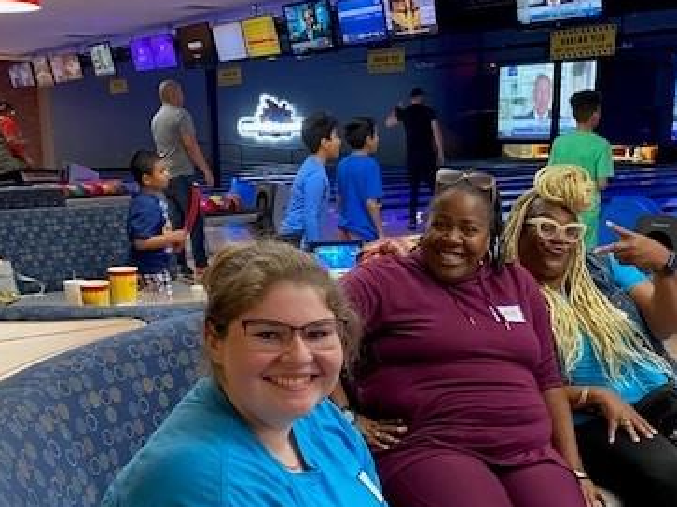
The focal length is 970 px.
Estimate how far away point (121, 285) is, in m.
3.092
